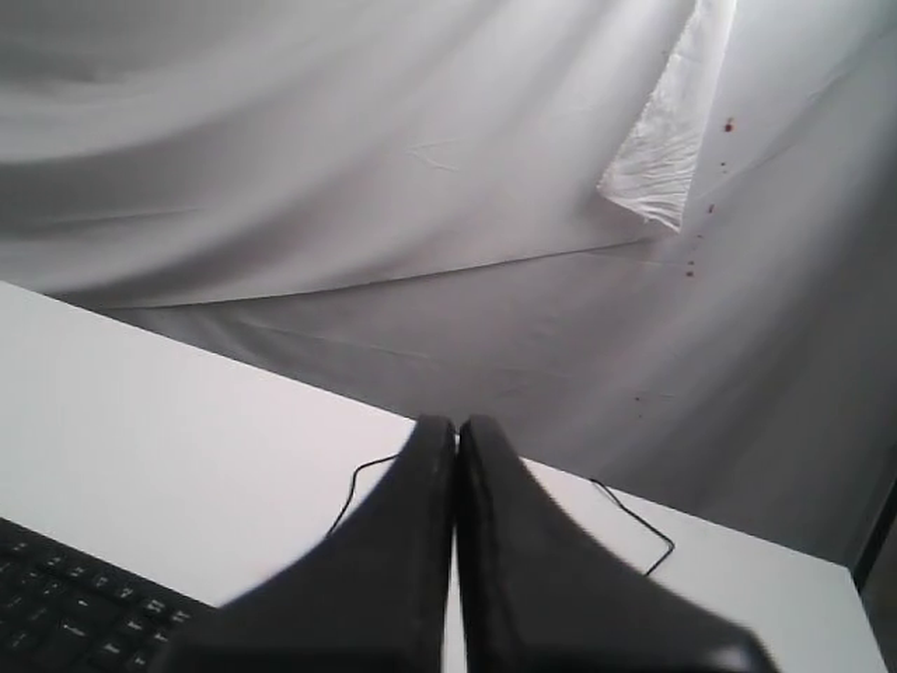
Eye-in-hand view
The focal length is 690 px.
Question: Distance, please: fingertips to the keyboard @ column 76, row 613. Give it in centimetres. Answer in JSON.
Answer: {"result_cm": 42}

